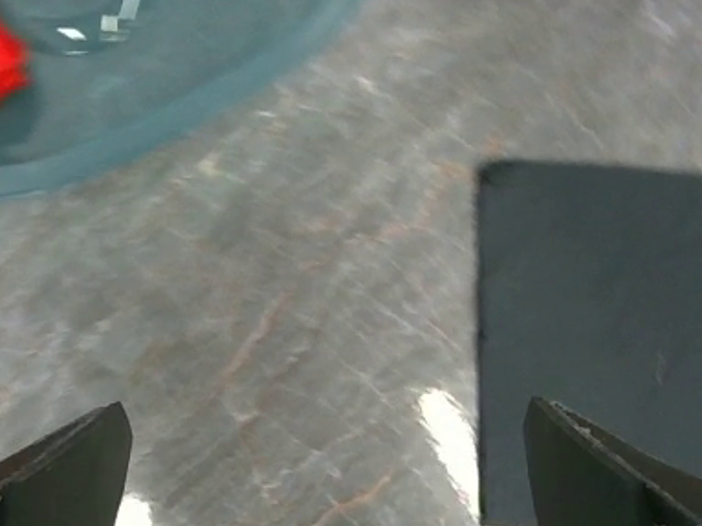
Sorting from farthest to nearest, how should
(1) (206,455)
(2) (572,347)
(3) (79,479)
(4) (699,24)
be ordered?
(4) (699,24), (2) (572,347), (1) (206,455), (3) (79,479)

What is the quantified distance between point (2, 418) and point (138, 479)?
0.225 ft

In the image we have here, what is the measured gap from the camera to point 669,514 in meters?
0.09

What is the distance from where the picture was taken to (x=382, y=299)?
372 millimetres

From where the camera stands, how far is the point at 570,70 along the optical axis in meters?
0.43

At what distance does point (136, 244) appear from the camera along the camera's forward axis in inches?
13.98

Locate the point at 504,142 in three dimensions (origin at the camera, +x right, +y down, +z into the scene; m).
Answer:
(0.085, -0.066, 0.407)

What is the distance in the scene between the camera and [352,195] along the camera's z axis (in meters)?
0.38

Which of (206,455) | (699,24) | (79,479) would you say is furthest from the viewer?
(699,24)

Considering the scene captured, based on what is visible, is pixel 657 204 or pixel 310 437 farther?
pixel 657 204

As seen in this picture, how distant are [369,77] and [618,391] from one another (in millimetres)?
215

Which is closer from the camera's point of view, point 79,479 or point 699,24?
point 79,479

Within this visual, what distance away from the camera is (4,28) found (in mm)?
368

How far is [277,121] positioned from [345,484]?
0.19m

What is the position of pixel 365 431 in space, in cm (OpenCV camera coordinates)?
(0.7, 8.4, 35.3)

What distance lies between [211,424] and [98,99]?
17.4 cm

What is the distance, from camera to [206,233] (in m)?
0.36

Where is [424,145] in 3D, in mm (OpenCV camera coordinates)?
(39, -63, 397)

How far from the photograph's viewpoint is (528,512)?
1.169 feet

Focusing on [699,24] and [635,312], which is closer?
[635,312]

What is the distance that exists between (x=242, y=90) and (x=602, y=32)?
242mm

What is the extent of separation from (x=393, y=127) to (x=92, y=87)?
0.515ft

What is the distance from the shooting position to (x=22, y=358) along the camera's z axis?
1.089 ft
